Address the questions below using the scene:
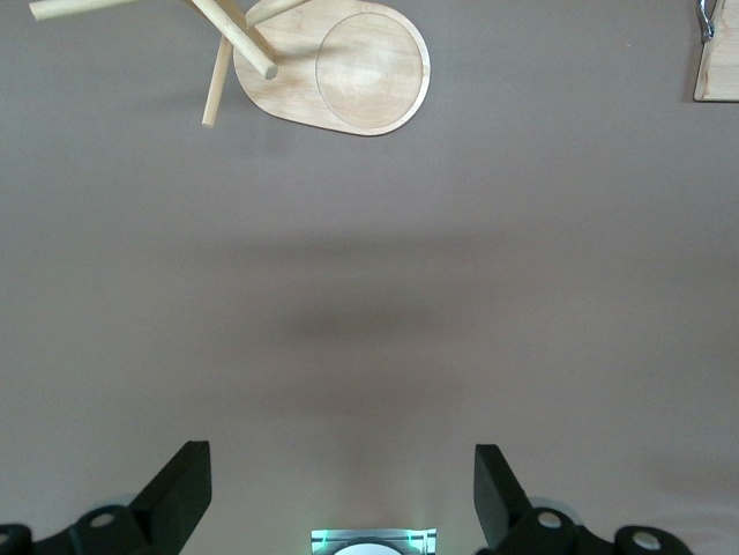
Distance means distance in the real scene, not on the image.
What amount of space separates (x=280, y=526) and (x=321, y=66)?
0.652 metres

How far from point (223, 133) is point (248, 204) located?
0.280 feet

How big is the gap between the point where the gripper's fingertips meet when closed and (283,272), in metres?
0.425

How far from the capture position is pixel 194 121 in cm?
51.6

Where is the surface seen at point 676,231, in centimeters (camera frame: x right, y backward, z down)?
(38.5, -56.3, -6.4)

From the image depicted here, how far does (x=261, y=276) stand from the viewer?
0.570 meters

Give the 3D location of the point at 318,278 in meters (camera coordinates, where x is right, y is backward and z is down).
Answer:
(-0.070, -0.572, -0.005)

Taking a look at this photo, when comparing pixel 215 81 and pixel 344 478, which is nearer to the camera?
pixel 215 81

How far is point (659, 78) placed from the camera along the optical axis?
51.1 centimetres

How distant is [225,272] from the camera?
0.568 meters

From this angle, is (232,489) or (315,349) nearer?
(315,349)

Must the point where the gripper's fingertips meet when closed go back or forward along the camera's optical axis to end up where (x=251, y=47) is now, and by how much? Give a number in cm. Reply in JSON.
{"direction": "forward", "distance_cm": 9.2}

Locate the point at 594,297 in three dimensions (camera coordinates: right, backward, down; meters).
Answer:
(0.291, -0.586, 0.020)

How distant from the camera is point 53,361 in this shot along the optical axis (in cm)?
59.9

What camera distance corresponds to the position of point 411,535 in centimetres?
69.6

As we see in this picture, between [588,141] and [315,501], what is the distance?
0.622 meters

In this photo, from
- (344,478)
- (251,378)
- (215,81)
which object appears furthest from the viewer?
(344,478)

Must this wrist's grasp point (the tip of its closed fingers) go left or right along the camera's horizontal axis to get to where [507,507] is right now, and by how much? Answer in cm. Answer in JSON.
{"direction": "right", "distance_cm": 4.5}

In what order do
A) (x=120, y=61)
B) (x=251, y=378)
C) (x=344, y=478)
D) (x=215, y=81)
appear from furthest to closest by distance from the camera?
(x=344, y=478) → (x=251, y=378) → (x=120, y=61) → (x=215, y=81)

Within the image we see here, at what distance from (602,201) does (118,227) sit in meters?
0.599

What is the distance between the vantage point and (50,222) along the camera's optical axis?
54.5 cm

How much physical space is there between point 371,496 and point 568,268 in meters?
0.437

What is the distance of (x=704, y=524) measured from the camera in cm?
69.7

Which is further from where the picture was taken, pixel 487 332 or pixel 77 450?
pixel 77 450

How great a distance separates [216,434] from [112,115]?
435mm

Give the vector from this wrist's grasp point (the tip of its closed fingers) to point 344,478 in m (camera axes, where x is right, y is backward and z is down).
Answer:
(-0.032, -0.498, 0.228)

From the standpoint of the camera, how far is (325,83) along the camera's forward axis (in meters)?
0.499
